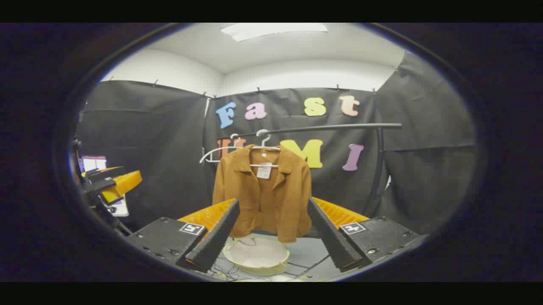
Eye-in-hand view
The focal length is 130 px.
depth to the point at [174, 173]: 0.943 metres
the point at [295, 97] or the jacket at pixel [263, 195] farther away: the point at [295, 97]
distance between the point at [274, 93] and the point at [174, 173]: 1.297 metres
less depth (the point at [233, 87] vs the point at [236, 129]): the point at [236, 129]
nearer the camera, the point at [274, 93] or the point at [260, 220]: the point at [260, 220]
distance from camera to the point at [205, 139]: 1.157 metres
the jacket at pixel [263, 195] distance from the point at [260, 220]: 0.180 metres
